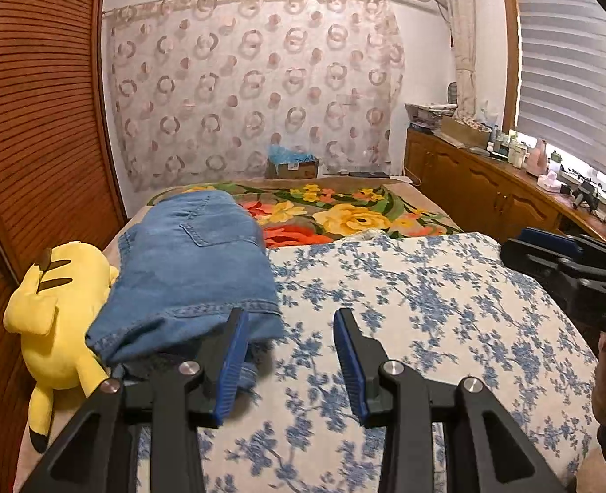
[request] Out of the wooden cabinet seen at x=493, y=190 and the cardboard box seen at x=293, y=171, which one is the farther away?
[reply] the cardboard box
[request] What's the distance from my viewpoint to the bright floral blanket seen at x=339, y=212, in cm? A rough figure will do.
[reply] 118 cm
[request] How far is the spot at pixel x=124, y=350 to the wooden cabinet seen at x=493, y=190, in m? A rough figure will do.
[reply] 1.74 m
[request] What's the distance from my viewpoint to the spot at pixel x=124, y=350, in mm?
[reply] 178 mm
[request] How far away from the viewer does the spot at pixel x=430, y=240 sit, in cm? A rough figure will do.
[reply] 48 cm
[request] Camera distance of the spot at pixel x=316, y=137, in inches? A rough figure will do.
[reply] 79 in
